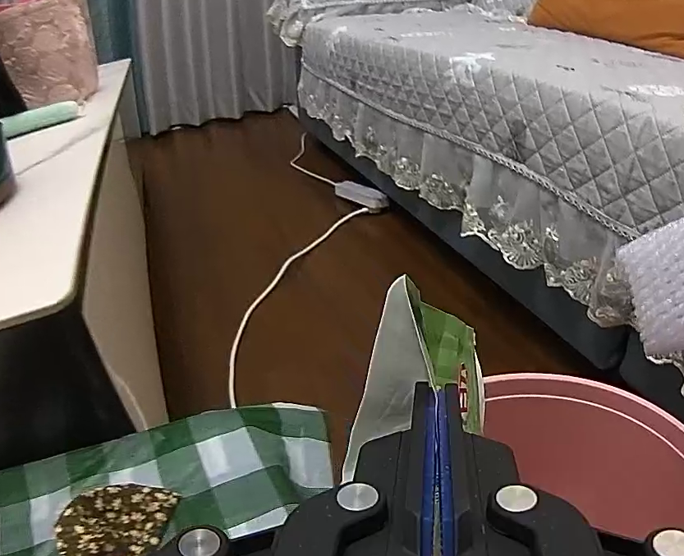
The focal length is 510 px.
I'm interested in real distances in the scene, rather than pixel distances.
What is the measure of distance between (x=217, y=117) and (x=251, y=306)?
1386 mm

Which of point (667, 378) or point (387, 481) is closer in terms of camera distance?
point (387, 481)

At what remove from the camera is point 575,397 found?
329 mm

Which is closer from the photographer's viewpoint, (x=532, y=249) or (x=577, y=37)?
(x=532, y=249)

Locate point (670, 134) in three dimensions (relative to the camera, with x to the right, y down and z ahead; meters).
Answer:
(0.332, -0.151, 0.424)

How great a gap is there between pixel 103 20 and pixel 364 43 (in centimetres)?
120.7

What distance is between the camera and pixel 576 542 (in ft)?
0.204

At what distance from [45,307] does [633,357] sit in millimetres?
636

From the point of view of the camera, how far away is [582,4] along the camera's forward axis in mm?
1021

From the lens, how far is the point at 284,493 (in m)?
0.244

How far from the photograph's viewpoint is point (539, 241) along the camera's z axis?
65.9 cm

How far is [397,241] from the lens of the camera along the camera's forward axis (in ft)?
3.532

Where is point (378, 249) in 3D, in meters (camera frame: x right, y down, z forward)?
(0.077, -0.060, 1.062)

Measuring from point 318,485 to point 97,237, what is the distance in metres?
0.229

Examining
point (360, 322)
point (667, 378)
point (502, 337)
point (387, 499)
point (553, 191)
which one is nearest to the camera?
point (387, 499)

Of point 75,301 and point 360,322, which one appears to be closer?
point 75,301

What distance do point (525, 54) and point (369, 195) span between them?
1.745 feet

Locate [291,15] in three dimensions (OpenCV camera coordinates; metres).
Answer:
(-0.189, -0.811, 1.427)

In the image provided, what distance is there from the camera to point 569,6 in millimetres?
1059

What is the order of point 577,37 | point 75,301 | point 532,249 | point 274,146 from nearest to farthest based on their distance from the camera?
1. point 75,301
2. point 532,249
3. point 577,37
4. point 274,146

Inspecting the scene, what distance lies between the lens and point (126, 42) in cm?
172.0

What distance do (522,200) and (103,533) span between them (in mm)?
638

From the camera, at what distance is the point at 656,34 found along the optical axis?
86.9cm
